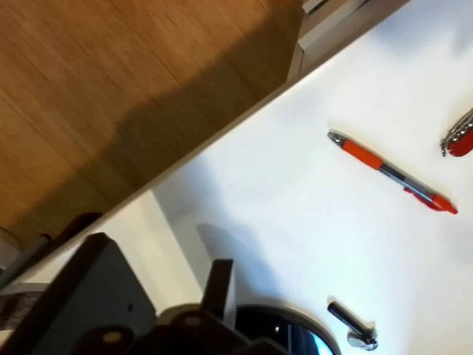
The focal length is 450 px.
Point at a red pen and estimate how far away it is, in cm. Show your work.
Location: (394, 172)
Edge pixels: (327, 134), (456, 213)
Apparent span = √((456 − 327)² + (213 − 134)²) = 151 px
True span ≈ 14.2 cm
Distance = focal length × true span / apparent span = 450 × 14.2 / 151 = 42.3 cm
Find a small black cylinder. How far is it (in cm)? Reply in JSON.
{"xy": [348, 321], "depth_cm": 50.5}
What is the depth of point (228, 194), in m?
0.435
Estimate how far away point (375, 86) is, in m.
0.368
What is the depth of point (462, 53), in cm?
34.8
